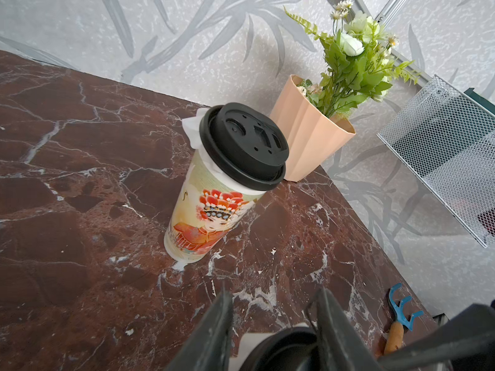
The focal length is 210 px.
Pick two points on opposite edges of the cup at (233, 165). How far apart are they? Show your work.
Real size ≈ 15.0 cm
Edges: (214, 244), (249, 107)
Apparent size = √((249 - 214)² + (244 - 107)²) = 141 px
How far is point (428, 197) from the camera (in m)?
0.605
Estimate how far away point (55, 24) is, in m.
0.333
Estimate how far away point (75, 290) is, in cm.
19.6
